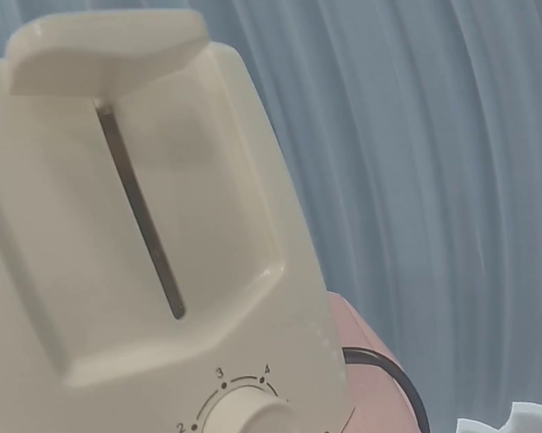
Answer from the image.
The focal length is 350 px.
* **distance from camera to the spot at 427,24:** 72.3 centimeters
* **Euclidean distance the spot at 427,24 to the spot at 7,238:** 87.3 centimeters
* **measured distance the spot at 162,370 to the spot at 81,206:** 4.6 centimeters
* **Distance (the spot at 104,206, the spot at 188,345):** 4.3 centimeters
* **depth reading for the spot at 81,206:** 8.0 centimeters
* **distant one of the spot at 188,345, the spot at 7,238:** the spot at 188,345
* **range to the spot at 104,206:** 8.4 centimeters
* **estimated depth of the spot at 162,370:** 8.0 centimeters
